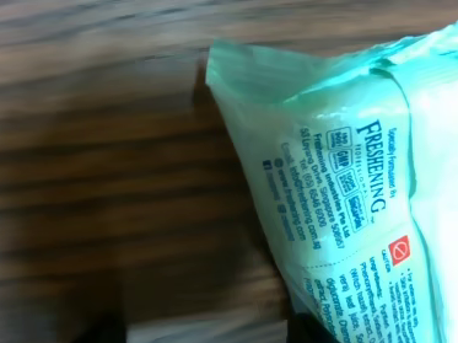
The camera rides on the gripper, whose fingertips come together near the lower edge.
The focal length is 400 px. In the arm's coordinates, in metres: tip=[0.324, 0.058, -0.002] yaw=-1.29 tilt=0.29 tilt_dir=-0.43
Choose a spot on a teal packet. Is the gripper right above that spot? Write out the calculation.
Teal packet: at (419, 143)
Spot straight below the gripper: (205, 320)
Error right in the picture ≈ 0.046 m
Error up in the picture ≈ 0.045 m
Picture right, in the arm's axes = (cos(yaw), sin(yaw)) = (cos(-1.29), sin(-1.29)) = (0.277, -0.961)
Picture up, in the arm's axes = (-sin(yaw), cos(yaw)) = (0.961, 0.277)
Move = error right * picture right + error up * picture up = 0.046 * (0.277, -0.961) + 0.045 * (0.961, 0.277) = (0.056, -0.032) m
New position = tip + move = (0.324, 0.058) + (0.056, -0.032) = (0.380, 0.026) m
Distance to move = sqrt(0.056^2 + (-0.032)^2) = 0.064 m
Lined up (within 0.02 m)? 0.064 >= 0.02, so no
